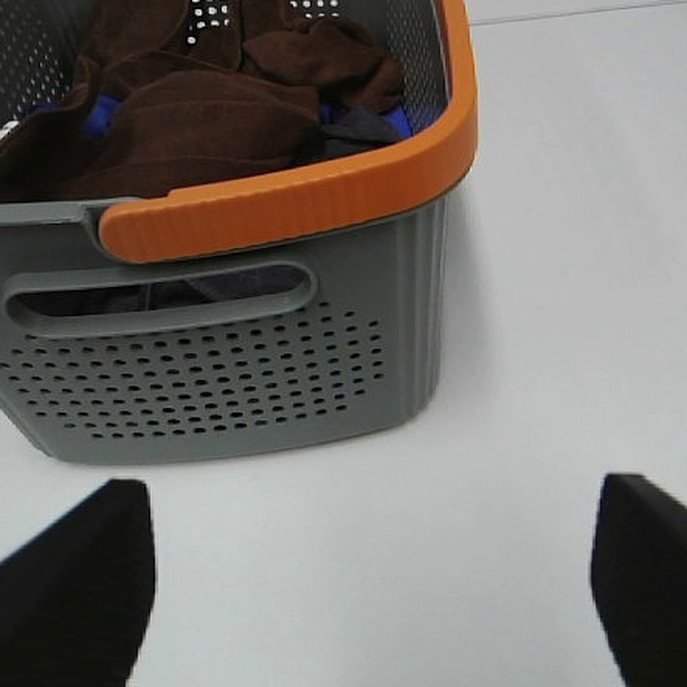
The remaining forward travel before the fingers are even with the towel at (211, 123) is 32 centimeters.
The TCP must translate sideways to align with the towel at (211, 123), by 8 centimeters to the left.
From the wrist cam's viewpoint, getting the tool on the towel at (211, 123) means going up.
